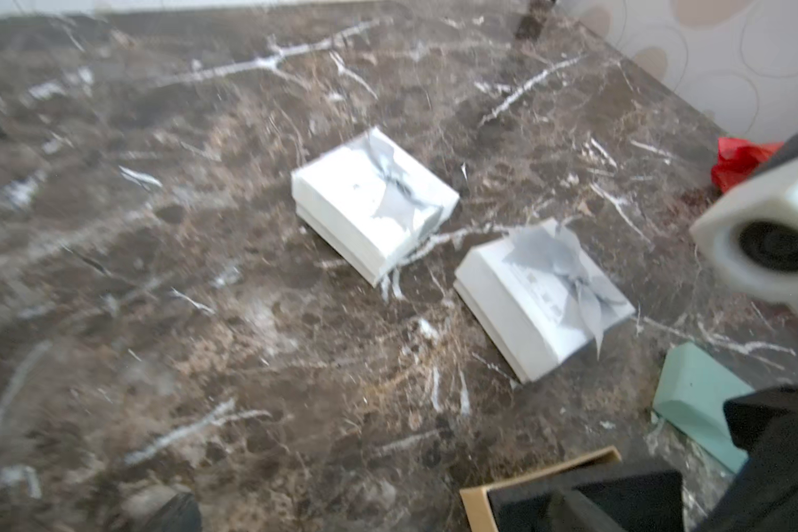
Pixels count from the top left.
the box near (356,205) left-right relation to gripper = Left.
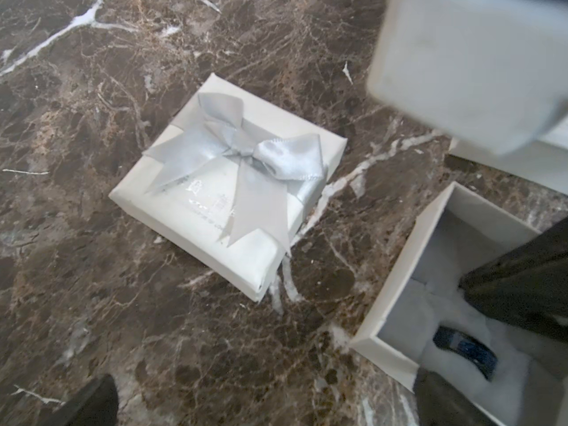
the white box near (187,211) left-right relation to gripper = Left.
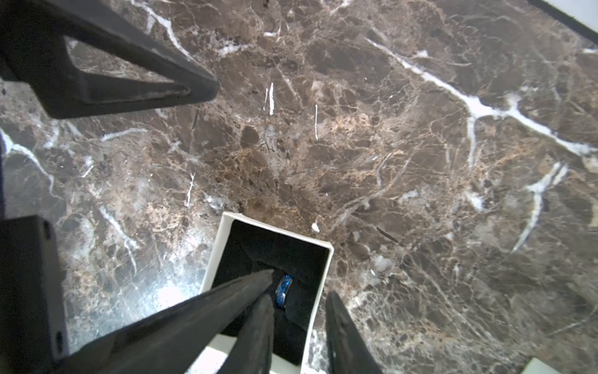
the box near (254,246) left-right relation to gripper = Left.
